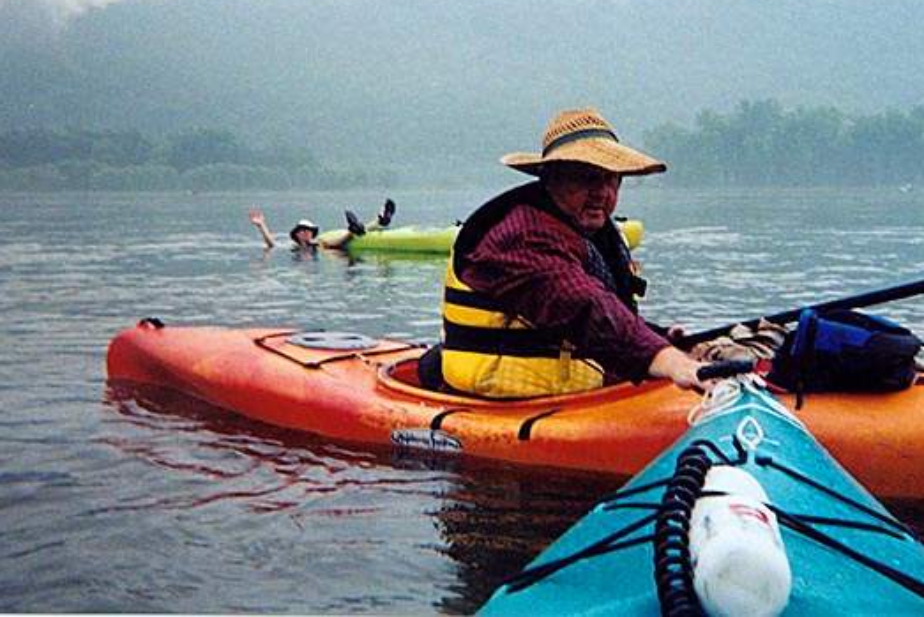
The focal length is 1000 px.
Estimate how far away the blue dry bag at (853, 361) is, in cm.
253.5
